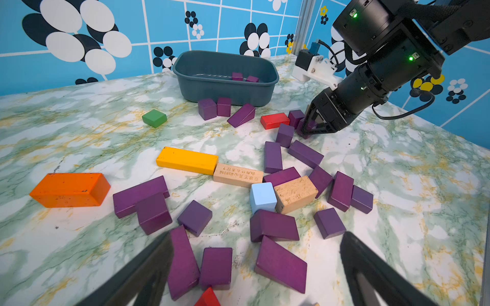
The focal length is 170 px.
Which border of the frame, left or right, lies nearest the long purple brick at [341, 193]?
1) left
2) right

2

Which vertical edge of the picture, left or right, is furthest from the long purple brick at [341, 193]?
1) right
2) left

2

